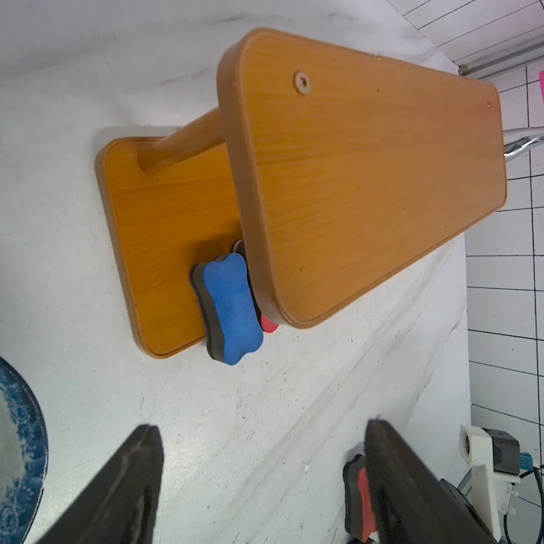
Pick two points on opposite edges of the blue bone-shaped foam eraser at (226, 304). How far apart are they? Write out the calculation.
Actual span ≈ 6.9 cm
Edge pixels: (215, 259), (240, 359)
Span in the image = √((240 - 215)² + (359 - 259)²) = 103 px
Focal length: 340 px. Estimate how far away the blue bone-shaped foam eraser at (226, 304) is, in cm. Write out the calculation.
Distance from the camera = focal length × actual span / span in the image = 340 × 6.9 / 103 = 22.8 cm
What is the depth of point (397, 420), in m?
0.457
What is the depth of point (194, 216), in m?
0.247
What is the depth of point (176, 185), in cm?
23.8
